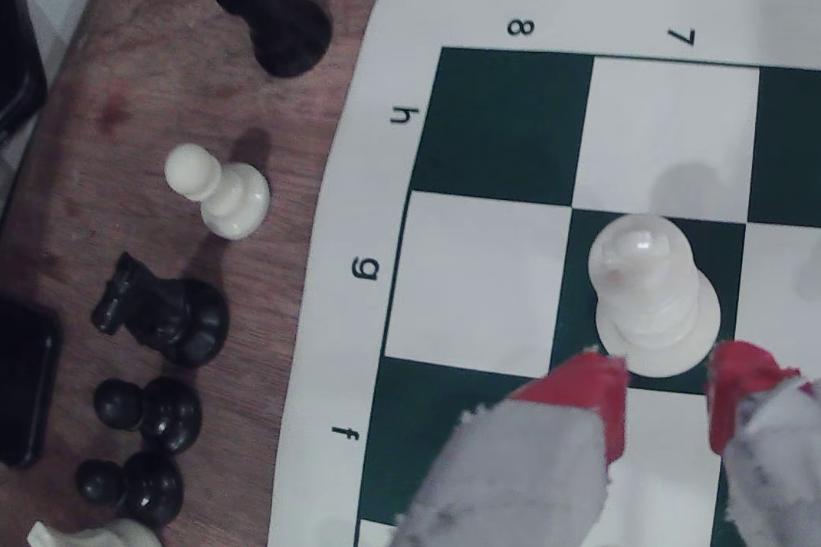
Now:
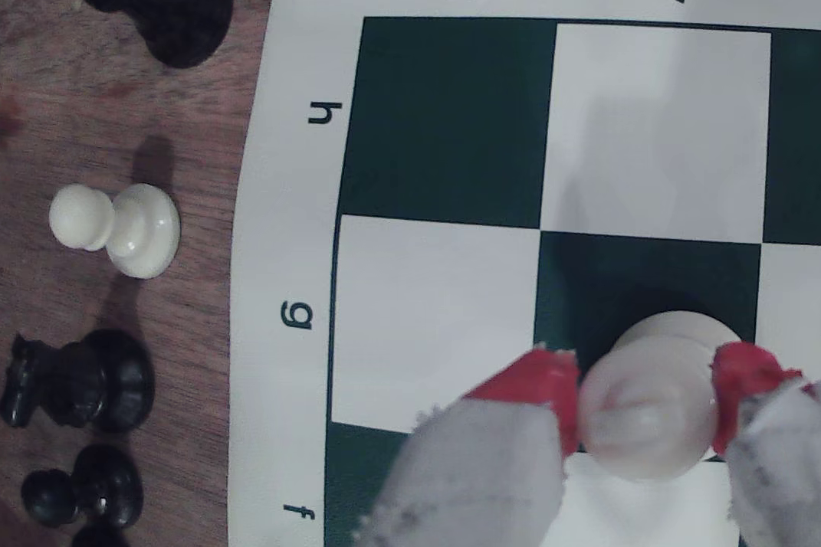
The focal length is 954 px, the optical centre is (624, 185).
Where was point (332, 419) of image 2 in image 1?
[385, 354]
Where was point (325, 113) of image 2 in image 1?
[404, 116]
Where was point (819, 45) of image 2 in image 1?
[797, 79]
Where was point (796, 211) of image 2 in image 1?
[775, 200]
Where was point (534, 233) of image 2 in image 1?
[567, 209]
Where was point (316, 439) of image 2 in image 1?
[369, 370]
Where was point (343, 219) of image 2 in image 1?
[413, 194]
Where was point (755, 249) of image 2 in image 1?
[741, 227]
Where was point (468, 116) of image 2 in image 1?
[520, 122]
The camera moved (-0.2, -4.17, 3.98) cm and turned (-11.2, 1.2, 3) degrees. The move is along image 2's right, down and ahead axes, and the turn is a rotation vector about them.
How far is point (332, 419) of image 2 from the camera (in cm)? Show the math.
Same point in image 1: (385, 354)
Lens distortion: too large to triangulate
Estimated depth: about 16.0 cm
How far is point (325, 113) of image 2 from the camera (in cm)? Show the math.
Same point in image 1: (404, 116)
Lens distortion: too large to triangulate
Estimated depth: about 16.8 cm
